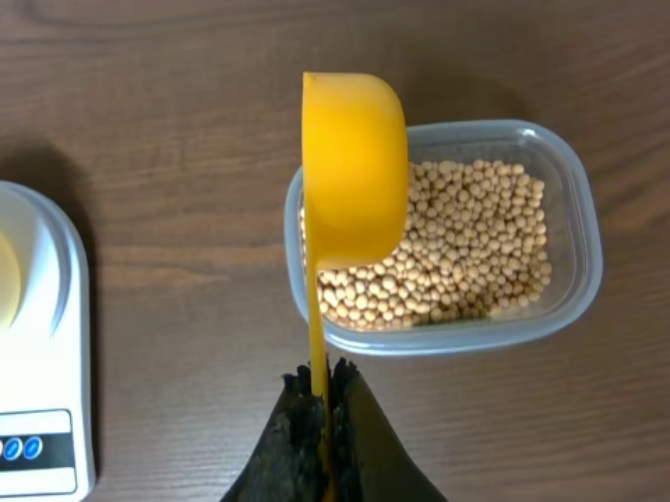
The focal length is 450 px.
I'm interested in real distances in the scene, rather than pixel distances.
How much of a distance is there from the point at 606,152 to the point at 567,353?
0.14m

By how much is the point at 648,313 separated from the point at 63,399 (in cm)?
38.5

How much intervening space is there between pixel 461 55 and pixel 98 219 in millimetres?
294

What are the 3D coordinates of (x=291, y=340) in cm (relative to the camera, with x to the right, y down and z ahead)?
(-3.0, 6.1, 30.8)

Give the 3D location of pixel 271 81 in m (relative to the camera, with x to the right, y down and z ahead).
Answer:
(-0.048, -0.128, 0.338)

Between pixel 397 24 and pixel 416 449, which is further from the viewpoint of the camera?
pixel 397 24

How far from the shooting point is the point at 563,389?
0.30m

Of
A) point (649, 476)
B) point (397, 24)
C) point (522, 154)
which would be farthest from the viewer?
point (397, 24)

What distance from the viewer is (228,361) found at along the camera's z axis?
30.7cm

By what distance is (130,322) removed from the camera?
314mm

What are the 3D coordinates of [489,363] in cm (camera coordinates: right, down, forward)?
(10.0, 7.3, 30.1)

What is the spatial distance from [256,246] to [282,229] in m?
0.02

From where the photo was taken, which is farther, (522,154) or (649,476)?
(649,476)

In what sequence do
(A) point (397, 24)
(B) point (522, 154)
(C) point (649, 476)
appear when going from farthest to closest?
(A) point (397, 24) > (C) point (649, 476) > (B) point (522, 154)

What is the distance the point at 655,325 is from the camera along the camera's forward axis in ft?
0.98

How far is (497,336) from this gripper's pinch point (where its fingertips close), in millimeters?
166

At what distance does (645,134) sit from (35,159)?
17.58 inches

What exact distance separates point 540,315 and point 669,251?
0.451 ft

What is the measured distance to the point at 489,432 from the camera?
294 mm

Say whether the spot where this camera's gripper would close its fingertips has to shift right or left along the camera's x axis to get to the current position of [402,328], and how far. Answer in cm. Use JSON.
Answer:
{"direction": "right", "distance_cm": 4.1}

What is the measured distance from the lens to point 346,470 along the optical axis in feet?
0.21

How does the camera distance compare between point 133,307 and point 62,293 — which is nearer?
point 62,293

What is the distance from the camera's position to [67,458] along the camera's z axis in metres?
0.28

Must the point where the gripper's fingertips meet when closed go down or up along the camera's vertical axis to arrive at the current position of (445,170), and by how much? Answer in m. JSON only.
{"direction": "up", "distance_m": 0.081}

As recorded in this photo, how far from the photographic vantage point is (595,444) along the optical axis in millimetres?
291

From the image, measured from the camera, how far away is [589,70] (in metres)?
0.33

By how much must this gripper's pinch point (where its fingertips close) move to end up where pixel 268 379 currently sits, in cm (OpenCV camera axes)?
(-4.0, 5.3, 21.0)
